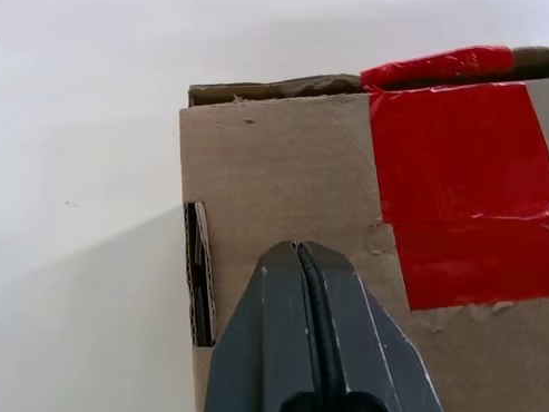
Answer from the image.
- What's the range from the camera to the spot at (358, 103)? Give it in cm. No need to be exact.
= 12
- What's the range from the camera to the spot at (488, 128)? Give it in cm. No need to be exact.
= 12
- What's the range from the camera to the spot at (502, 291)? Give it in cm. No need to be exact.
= 10
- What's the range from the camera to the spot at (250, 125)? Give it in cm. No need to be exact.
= 11
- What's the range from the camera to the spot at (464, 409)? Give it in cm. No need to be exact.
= 9
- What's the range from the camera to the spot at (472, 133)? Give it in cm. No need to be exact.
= 12
